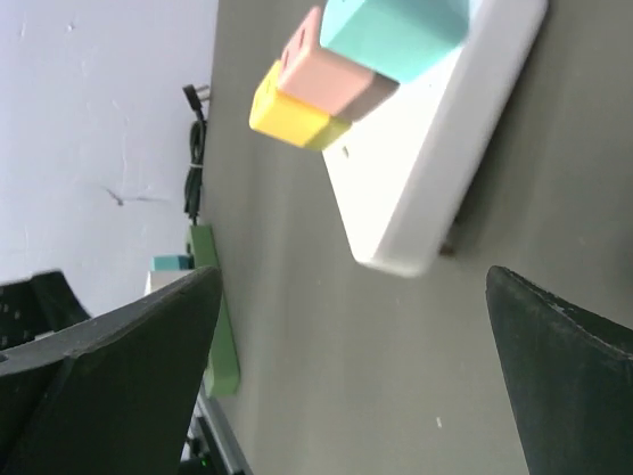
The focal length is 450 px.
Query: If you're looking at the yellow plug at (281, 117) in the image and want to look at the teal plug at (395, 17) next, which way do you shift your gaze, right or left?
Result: right
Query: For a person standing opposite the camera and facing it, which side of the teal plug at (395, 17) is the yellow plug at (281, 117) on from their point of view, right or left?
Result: right
